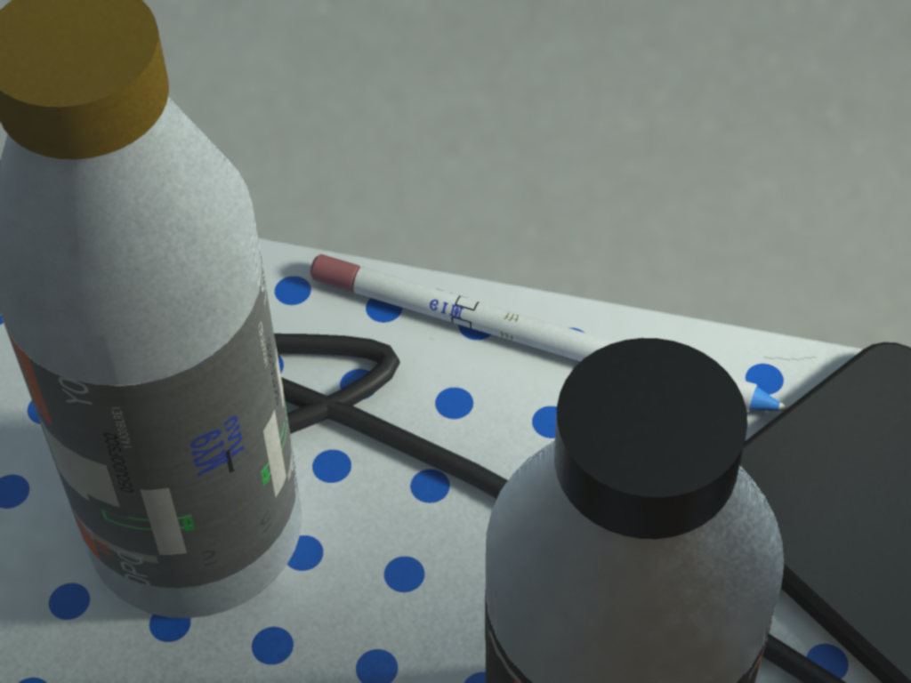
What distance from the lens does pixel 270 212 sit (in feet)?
4.967

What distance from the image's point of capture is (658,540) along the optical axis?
29.3cm

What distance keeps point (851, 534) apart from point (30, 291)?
0.201 metres

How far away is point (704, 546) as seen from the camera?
29.6 centimetres

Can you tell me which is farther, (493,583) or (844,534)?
(844,534)

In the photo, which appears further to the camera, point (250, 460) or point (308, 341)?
point (308, 341)

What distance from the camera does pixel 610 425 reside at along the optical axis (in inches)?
11.27

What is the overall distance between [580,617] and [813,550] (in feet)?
0.443

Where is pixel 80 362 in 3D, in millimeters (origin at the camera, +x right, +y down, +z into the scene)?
(-70, 4, 341)

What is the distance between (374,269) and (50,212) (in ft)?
0.533

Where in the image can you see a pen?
(484, 317)

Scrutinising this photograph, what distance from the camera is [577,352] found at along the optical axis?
46.0 cm

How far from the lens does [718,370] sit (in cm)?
29.2

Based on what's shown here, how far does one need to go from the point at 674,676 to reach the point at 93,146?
0.132 m

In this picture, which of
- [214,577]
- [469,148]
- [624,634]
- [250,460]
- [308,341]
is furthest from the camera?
[469,148]

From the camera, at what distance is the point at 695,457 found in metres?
0.283

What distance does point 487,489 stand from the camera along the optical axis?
1.442 ft

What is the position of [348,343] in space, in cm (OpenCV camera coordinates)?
(-2.7, 0.1, 46.3)
